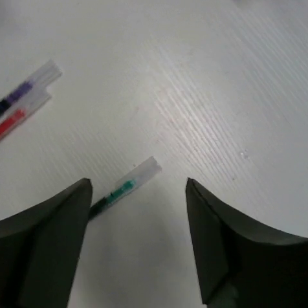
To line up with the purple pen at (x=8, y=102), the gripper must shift left.
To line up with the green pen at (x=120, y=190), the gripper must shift left.
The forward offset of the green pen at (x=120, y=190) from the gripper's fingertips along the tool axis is 3.9 centimetres.
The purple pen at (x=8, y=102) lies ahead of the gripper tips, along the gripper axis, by 10.2 centimetres.
